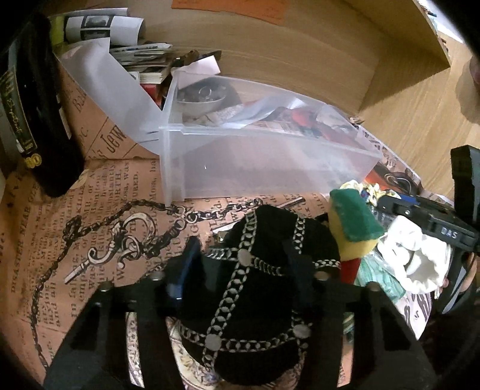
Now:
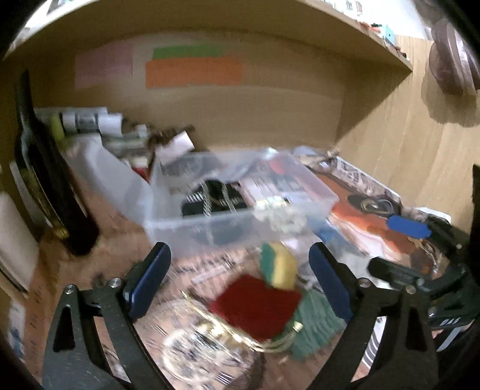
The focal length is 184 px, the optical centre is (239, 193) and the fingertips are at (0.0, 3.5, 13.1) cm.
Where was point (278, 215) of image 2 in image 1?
[319, 156]
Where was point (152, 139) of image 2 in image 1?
[171, 58]
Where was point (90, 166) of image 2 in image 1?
[89, 72]
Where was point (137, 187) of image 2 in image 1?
[144, 104]
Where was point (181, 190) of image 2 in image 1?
[197, 119]
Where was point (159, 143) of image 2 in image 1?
[177, 66]
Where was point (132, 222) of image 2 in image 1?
[132, 144]
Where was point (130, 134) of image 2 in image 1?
[146, 45]
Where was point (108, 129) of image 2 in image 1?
[121, 33]
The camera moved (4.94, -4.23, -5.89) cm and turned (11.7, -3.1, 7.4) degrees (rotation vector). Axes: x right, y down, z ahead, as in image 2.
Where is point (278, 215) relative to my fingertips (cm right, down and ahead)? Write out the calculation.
Same point in image 1: (319, 156)
Lens distortion: too large to triangulate
Depth ≈ 21.6 cm
Right of the camera = (x - centre x) · depth / focal length = (278 - 239) · 21.6 / 184 = 4.6 cm
Down from the camera = (y - centre y) · depth / focal length = (215 - 193) · 21.6 / 184 = 2.6 cm
Offset = (right, down, depth) - fingertips = (4.6, 2.6, 21.6) - (0.0, 3.5, 13.1) = (4.6, -0.9, 8.5) cm
Would closing now pinch that exact spot? no
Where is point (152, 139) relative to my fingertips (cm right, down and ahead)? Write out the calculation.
Same point in image 1: (171, 58)
Lens distortion: too large to triangulate
Depth ≈ 29.9 cm
Right of the camera ≈ -15.9 cm
Down from the camera ≈ -9.9 cm
Offset = (right, down, depth) - fingertips = (-15.9, -9.9, 29.9) - (0.0, 3.5, 13.1) = (-15.9, -13.4, 16.8) cm
Would closing now pinch that exact spot? no
